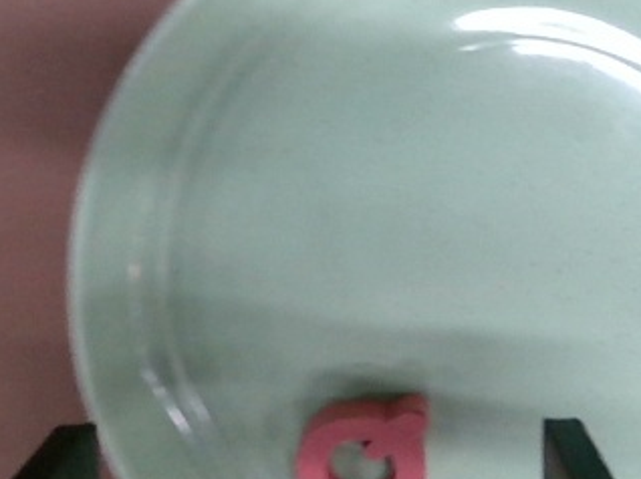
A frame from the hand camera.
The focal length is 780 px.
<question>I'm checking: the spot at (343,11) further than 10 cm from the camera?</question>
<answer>Yes</answer>
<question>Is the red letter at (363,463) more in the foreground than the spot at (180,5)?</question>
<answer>No</answer>
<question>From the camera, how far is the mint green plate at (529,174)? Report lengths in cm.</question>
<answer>17.9 cm</answer>
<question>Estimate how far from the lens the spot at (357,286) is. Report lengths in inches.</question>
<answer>7.5 in</answer>
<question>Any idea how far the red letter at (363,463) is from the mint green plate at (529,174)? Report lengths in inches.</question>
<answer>3.3 in</answer>
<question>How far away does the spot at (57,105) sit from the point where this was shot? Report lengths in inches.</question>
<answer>7.6 in</answer>
